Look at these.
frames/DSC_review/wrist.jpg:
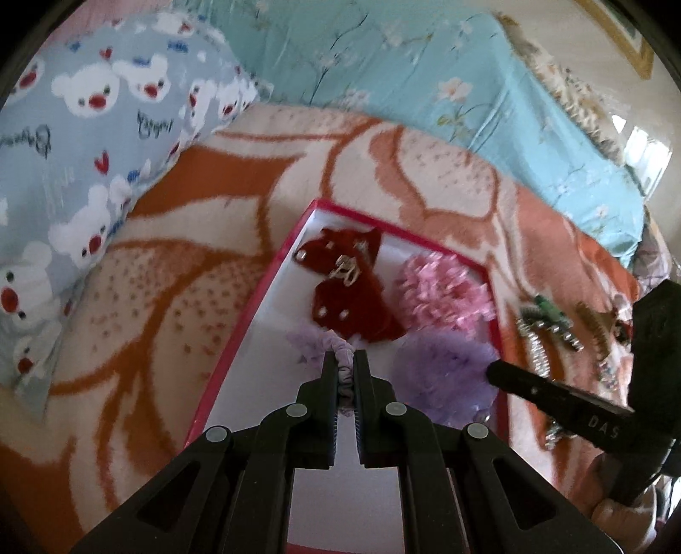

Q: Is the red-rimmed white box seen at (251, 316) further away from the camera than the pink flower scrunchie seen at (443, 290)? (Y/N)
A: N
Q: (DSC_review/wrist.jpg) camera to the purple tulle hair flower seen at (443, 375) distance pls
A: 177 mm
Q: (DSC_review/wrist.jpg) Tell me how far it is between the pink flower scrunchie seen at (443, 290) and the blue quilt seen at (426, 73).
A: 381 mm
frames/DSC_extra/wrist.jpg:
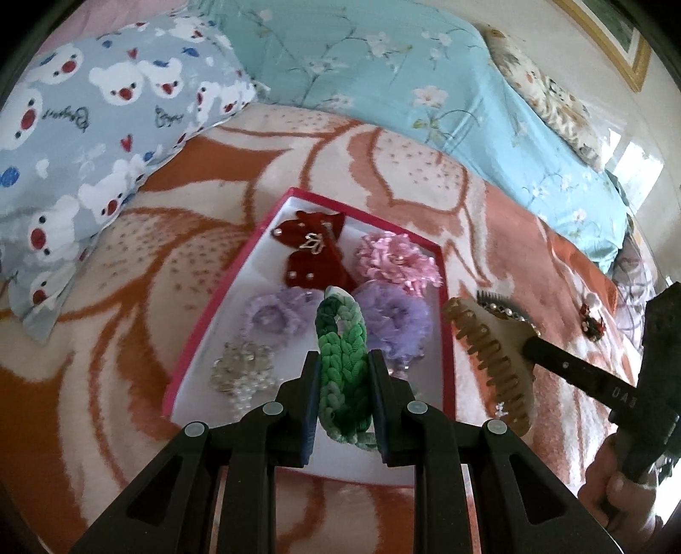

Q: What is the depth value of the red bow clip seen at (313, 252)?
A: 266 mm
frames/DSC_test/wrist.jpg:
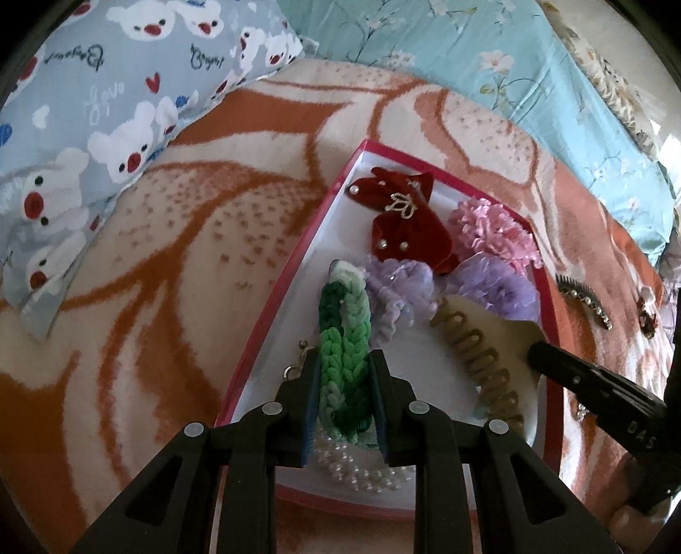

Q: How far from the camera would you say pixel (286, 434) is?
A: 73 mm
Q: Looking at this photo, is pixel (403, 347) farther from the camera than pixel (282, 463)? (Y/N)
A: Y
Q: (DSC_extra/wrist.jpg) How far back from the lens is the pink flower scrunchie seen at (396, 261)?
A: 279 mm
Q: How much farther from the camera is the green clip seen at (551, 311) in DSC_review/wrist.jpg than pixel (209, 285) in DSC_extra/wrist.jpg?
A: 62 mm
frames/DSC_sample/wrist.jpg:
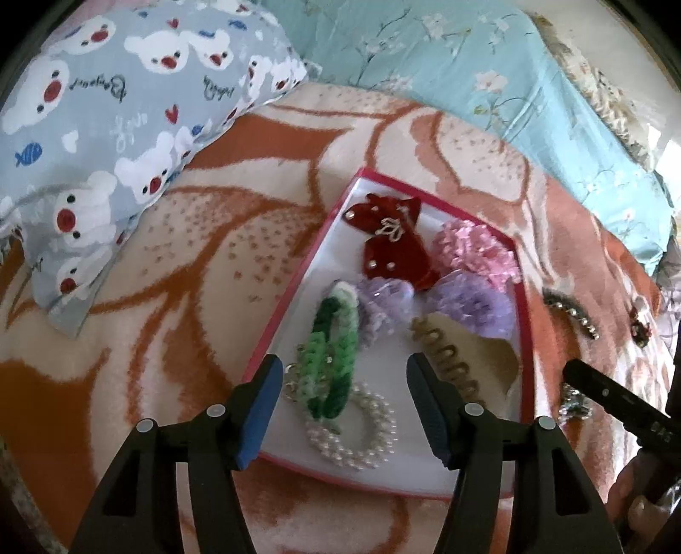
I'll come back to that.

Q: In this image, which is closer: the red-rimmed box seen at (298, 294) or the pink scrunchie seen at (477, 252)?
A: The red-rimmed box
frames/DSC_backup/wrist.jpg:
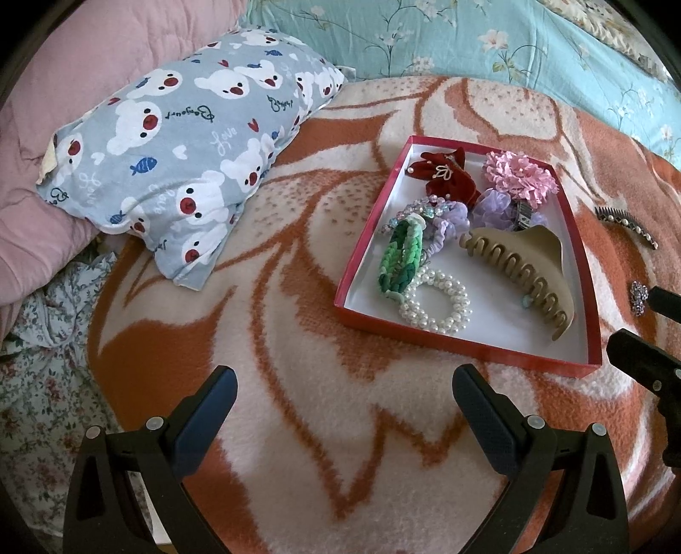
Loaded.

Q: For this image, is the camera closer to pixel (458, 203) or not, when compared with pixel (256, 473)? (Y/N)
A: N
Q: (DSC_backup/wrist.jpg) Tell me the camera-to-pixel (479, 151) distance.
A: 293 mm
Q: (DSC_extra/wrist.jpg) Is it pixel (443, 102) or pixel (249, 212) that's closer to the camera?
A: Pixel (249, 212)
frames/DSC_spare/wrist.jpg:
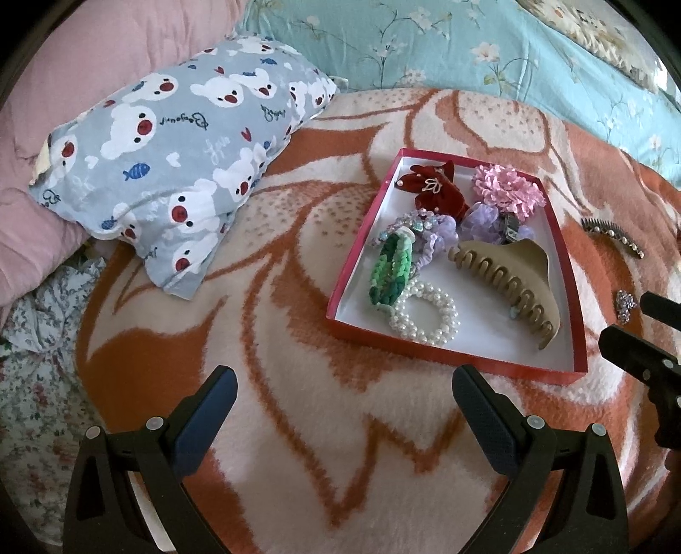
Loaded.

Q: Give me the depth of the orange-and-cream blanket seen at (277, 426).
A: 170 mm
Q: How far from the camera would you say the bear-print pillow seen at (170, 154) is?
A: 213 mm
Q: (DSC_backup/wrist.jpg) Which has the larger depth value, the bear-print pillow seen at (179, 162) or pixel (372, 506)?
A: The bear-print pillow seen at (179, 162)
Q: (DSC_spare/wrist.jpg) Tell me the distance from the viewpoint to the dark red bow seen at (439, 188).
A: 280 mm
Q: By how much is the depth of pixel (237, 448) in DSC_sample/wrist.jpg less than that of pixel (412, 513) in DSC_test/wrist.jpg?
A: 33 mm
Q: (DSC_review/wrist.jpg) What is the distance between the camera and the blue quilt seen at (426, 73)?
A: 312 mm
